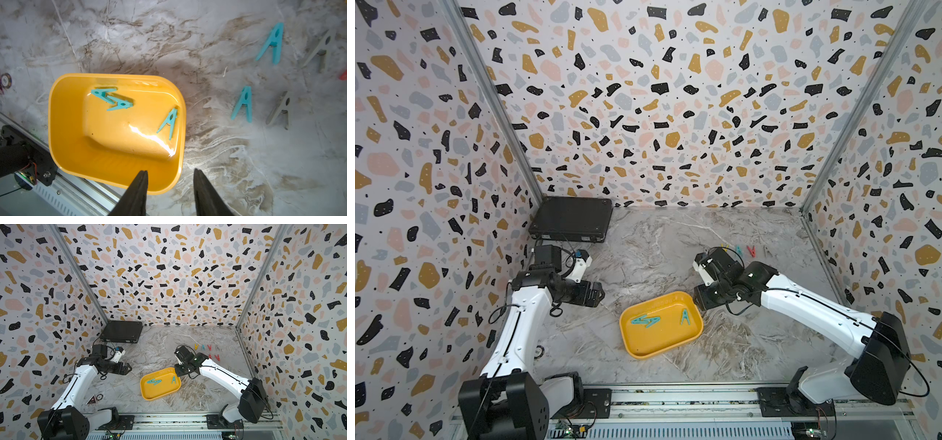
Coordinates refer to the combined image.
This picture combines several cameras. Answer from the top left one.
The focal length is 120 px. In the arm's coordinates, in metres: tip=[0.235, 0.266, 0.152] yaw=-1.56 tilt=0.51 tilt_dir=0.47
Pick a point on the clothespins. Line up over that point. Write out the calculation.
Clothespins: pixel (240, 103)
Where the gripper would land: (184, 146)
Gap right in the picture ≈ 0.082 m
Gap up in the picture ≈ 0.056 m
Picture right, in the arm's axes = (cos(yaw), sin(yaw)) = (cos(-1.56), sin(-1.56)) = (0.011, -1.000)
Picture up, in the arm's axes = (-sin(yaw), cos(yaw)) = (1.000, 0.011)
Move = gap right × picture right + gap up × picture up = 0.082 × (0.011, -1.000) + 0.056 × (1.000, 0.011) = (0.057, -0.081) m
Goal = tip + move = (0.235, 0.266) + (0.057, -0.081) = (0.292, 0.185) m
Distance to move = √(0.057² + (-0.081)²) = 0.099 m
Lined up already (within 0.02 m)? 0.099 ≥ 0.02, so no
